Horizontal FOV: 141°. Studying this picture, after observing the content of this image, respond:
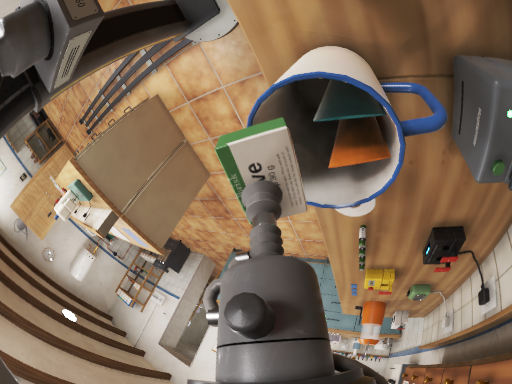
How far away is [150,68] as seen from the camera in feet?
3.977

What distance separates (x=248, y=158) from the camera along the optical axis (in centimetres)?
10.9

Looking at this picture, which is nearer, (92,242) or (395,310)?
(395,310)

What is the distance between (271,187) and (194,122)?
5.252 ft

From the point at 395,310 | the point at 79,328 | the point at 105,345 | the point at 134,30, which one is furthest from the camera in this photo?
the point at 105,345

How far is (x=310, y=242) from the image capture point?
7.301 ft

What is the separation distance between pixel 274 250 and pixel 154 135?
5.306 feet

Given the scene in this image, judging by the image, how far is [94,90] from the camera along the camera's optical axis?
5.295ft

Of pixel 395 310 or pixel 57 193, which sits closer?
pixel 395 310

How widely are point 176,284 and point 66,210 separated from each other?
3277 millimetres

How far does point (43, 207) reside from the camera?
8.064ft

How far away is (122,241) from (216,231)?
3.177 m

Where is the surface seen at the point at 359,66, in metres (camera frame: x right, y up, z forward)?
(0.081, 0.098, 0.128)

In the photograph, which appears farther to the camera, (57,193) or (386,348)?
(57,193)

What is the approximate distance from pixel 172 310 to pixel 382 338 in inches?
135.04

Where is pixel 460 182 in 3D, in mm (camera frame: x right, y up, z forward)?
(344, 16, 230)

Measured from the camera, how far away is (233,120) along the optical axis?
55.24 inches

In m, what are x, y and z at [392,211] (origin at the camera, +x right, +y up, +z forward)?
(0.262, -0.038, 0.341)

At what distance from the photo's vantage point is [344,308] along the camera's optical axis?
0.903m

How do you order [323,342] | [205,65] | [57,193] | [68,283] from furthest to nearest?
1. [68,283]
2. [57,193]
3. [205,65]
4. [323,342]

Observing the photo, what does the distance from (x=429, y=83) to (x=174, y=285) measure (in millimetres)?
4457

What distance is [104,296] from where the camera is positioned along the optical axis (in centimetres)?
368.4

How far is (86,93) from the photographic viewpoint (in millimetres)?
1690
